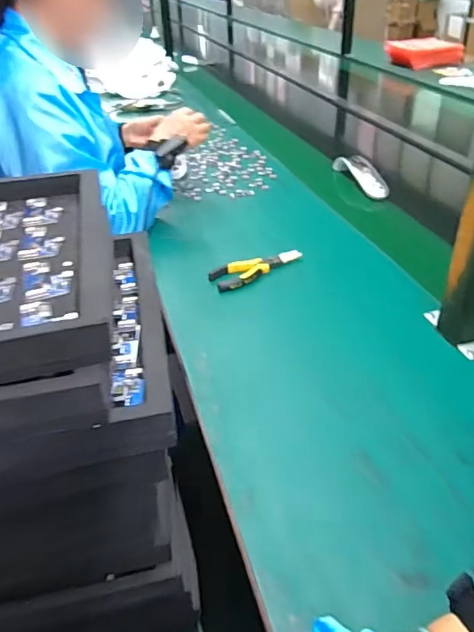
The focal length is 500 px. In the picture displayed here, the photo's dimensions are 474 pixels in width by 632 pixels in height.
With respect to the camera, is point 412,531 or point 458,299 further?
point 458,299

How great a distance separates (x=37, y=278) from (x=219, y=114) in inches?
47.47

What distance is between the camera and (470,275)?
1.994 feet

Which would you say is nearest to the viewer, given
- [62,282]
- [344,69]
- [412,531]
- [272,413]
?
[62,282]

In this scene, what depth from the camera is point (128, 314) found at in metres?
0.49

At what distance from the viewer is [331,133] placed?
2388mm

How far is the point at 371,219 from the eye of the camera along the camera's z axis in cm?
100.3

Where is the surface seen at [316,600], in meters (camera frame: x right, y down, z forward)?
(0.068, 0.237, 0.446)

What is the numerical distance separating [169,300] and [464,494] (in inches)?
17.47

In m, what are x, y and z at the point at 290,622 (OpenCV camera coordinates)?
(0.044, 0.245, 0.428)

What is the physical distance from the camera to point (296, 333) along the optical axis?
714 millimetres

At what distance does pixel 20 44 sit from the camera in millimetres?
801

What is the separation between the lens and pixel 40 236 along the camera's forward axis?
0.48 metres

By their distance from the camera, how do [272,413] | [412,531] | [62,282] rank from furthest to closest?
[272,413]
[412,531]
[62,282]

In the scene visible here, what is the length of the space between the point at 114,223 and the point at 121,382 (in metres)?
0.48

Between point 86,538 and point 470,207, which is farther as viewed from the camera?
point 470,207

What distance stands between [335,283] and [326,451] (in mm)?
303

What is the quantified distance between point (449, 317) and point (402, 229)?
0.36m

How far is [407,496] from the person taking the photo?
1.662ft

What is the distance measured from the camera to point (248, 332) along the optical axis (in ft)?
2.34

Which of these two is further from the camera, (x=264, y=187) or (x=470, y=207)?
(x=264, y=187)

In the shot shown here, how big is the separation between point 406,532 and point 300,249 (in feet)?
1.58

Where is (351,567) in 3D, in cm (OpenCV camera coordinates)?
(10.2, 22.1, 46.6)
